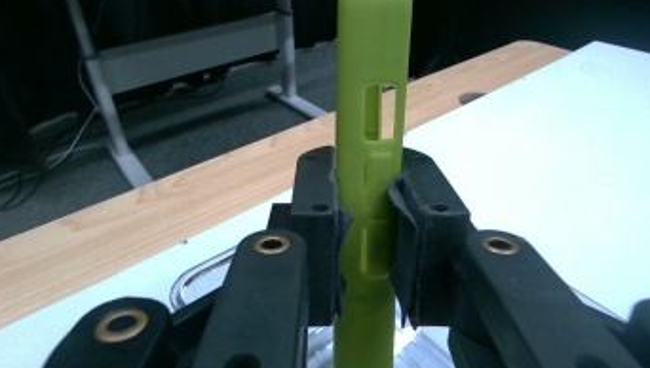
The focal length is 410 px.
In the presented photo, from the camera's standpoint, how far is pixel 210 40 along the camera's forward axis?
1.56 metres

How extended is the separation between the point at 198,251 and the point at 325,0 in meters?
2.26

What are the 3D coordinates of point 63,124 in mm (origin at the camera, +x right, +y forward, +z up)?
(-983, 1571, 224)

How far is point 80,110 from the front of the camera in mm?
1578

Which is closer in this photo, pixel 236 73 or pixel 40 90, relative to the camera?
pixel 40 90

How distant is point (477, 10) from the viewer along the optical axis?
4.303ft

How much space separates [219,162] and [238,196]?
0.06 meters

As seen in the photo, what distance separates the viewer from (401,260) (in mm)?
91

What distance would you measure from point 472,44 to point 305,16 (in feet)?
3.69

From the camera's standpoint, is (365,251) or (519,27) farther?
(519,27)

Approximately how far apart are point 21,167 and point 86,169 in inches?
11.03

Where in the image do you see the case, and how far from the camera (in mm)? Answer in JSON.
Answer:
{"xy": [371, 114], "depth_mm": 96}

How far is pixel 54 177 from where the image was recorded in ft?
4.75

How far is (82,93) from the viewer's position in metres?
1.56

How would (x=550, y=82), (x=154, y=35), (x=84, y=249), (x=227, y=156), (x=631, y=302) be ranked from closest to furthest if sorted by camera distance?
(x=631, y=302), (x=84, y=249), (x=227, y=156), (x=550, y=82), (x=154, y=35)

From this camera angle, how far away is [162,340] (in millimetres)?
60

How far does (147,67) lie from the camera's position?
1454mm

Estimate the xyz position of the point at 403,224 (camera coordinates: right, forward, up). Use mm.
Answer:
(17, 89, -9)
